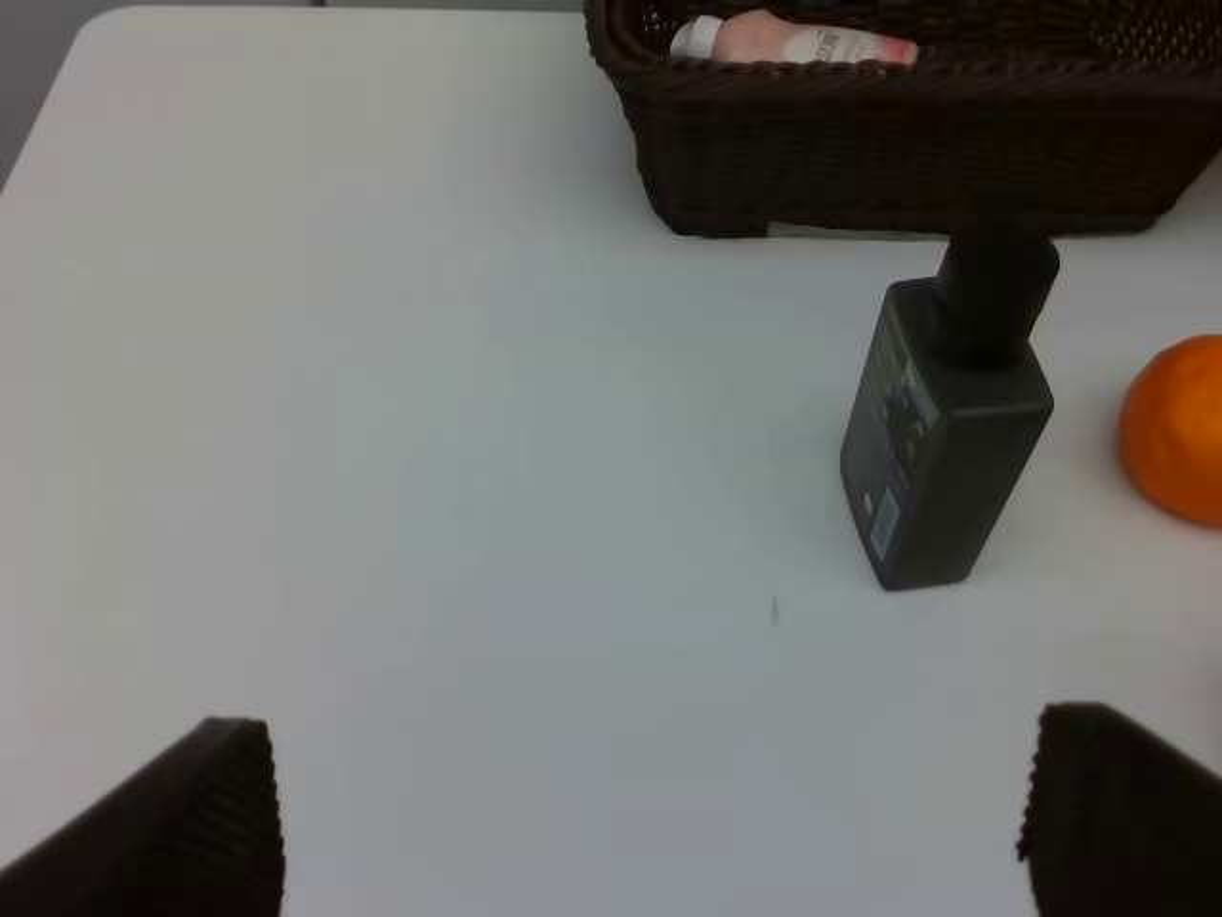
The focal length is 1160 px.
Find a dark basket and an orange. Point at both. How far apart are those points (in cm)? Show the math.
Dark basket: pixel (1062, 113), depth ≈ 46.8 cm
Orange: pixel (1173, 402), depth ≈ 44.0 cm
Gap in the image plane ≈ 12.0 cm
Depth gap = 46.8 - 44.0 = 2.8 cm
Distance = √(gap in the image plane² + depth gap²) = √(12.0² + 2.8²) = 12.3 cm
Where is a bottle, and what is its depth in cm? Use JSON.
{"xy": [951, 409], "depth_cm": 35.5}
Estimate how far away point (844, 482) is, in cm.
45.9
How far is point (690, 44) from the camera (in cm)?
55.4
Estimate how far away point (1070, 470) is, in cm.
47.4
